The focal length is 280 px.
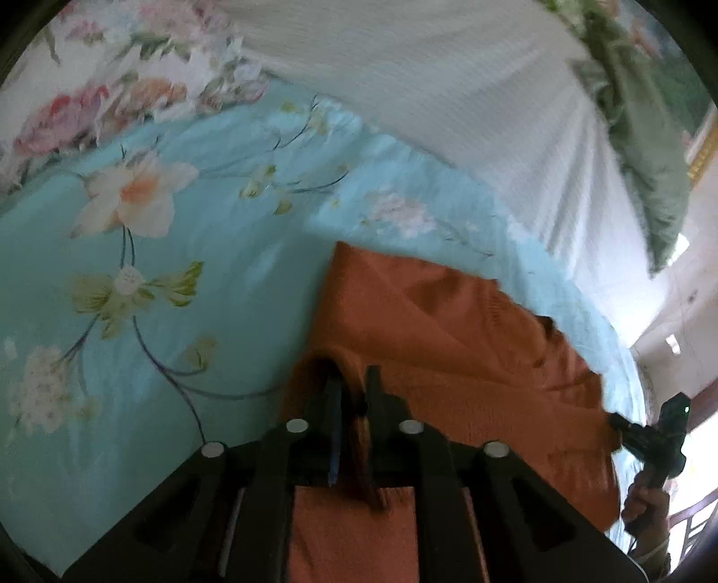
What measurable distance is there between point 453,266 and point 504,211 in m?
0.214

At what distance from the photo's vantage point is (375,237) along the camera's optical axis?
0.231 meters

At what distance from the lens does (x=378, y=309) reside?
0.591 ft

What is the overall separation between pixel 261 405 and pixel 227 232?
0.372 feet

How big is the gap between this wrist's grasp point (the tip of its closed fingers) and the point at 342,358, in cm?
1.8

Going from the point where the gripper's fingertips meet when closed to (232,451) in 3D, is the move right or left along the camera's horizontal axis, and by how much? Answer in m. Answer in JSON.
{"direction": "left", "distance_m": 0.036}

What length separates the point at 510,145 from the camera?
317mm

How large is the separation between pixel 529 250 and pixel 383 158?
28.5cm

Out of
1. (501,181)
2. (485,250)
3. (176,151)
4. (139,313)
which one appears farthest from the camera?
(501,181)

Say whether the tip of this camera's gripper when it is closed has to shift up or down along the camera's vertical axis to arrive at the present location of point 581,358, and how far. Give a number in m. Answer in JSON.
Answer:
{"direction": "down", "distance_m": 0.056}

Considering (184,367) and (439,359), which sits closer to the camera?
(184,367)

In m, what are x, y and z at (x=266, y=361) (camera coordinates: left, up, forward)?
(0.047, -0.032, 0.142)

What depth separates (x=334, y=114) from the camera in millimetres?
295

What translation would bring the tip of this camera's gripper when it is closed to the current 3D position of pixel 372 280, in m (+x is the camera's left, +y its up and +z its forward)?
(-0.013, 0.049, 0.058)

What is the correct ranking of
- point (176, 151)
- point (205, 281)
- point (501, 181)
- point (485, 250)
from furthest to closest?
1. point (501, 181)
2. point (485, 250)
3. point (176, 151)
4. point (205, 281)

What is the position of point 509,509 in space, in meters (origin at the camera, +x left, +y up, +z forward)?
(-0.037, -0.049, 0.043)

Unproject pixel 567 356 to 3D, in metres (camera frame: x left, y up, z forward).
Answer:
(-0.303, -0.078, 0.300)

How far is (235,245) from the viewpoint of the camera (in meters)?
0.168

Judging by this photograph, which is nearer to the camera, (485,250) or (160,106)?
(160,106)

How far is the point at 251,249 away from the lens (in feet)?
0.564

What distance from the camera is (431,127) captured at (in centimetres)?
32.7

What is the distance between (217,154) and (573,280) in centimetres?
66.8

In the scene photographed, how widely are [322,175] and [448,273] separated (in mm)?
147

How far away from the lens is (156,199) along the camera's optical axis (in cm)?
15.3

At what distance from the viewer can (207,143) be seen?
194 millimetres

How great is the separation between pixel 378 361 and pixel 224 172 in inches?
7.33
